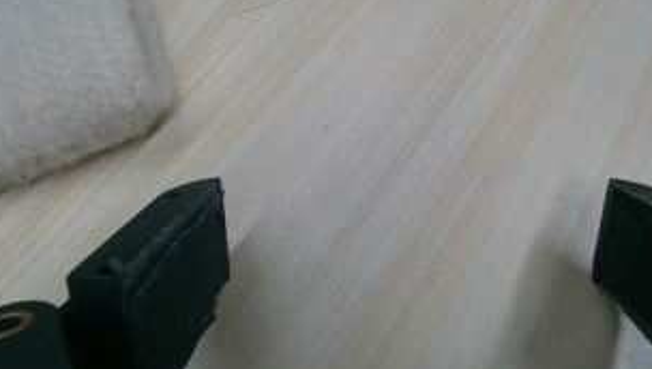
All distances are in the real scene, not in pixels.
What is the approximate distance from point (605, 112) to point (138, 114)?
12.2 centimetres

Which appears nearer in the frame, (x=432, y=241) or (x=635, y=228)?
(x=635, y=228)

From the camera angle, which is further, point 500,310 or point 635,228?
point 500,310

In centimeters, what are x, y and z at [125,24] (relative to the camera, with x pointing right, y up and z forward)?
(-5.2, 4.1, 12.5)

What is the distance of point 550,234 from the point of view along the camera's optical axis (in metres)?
0.10

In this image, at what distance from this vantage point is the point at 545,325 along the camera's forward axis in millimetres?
96

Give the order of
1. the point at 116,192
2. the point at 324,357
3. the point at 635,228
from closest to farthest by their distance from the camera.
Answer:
the point at 635,228 → the point at 324,357 → the point at 116,192

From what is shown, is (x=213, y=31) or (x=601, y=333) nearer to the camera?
(x=601, y=333)

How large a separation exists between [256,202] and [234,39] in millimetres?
53

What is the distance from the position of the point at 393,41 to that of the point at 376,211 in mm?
54

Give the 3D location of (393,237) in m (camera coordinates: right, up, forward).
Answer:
(0.016, -0.012, 0.108)

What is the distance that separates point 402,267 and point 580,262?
0.04 metres

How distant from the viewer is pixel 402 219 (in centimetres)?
11.0

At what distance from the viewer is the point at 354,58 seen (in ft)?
0.43

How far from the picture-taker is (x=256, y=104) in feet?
0.42

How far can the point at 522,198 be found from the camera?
10.9 cm

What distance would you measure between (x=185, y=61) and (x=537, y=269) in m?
0.11

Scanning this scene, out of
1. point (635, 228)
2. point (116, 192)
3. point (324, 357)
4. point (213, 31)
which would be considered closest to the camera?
point (635, 228)

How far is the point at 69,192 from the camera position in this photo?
0.12m

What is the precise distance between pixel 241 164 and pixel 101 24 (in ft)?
0.17

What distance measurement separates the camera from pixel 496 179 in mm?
112

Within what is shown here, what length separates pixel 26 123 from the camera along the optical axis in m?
0.12

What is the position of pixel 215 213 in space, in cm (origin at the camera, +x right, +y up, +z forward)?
(-2.0, -0.5, 8.6)
